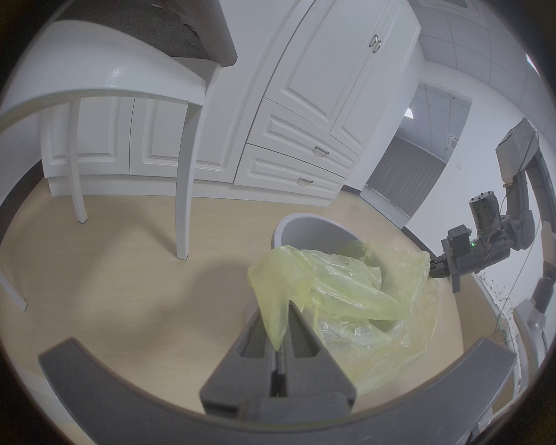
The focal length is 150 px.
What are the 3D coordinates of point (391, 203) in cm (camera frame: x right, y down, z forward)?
(460.7, -79.4, 514.1)

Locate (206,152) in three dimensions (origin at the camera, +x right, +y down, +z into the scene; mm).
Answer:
(-257, -253, 475)

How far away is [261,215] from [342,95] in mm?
701

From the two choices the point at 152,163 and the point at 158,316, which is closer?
the point at 158,316

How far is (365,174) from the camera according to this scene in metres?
2.211

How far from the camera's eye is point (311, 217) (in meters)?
0.271

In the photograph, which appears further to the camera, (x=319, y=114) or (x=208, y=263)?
(x=319, y=114)

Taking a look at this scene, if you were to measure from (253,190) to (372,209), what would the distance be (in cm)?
201.4

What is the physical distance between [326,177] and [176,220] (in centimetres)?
84.3

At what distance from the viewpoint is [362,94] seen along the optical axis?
1.903 feet

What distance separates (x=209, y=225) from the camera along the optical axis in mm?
488

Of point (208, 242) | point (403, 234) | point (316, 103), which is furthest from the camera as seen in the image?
point (403, 234)

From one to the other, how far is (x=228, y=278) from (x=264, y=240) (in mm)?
207

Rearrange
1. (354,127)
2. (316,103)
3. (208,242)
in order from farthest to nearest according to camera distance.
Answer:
(354,127) > (316,103) > (208,242)

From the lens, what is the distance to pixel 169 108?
31.8cm

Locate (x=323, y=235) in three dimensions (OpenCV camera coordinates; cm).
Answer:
(9.3, 2.6, 30.1)

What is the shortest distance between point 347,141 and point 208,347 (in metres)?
1.054

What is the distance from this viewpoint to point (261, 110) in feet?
1.521

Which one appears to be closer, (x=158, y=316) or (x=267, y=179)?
(x=158, y=316)

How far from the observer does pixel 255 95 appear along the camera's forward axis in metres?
0.418

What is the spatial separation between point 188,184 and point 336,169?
0.870 meters

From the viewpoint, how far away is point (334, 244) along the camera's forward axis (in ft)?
0.998

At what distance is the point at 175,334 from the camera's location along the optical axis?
0.209 metres
